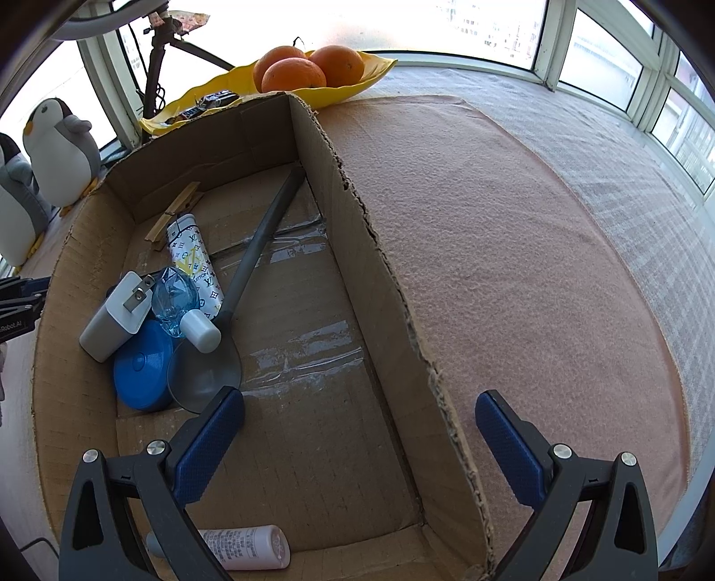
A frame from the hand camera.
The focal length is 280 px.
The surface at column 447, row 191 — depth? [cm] approx. 17.2 cm
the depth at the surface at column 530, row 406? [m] approx. 0.110 m
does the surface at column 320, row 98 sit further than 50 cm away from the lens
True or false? false
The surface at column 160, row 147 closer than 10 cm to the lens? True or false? false
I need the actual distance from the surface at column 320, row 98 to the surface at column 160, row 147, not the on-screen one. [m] approx. 0.150 m
